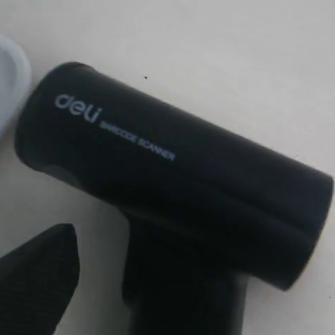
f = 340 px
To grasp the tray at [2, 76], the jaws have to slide left.
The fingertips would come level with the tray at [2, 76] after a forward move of 0.112 m.
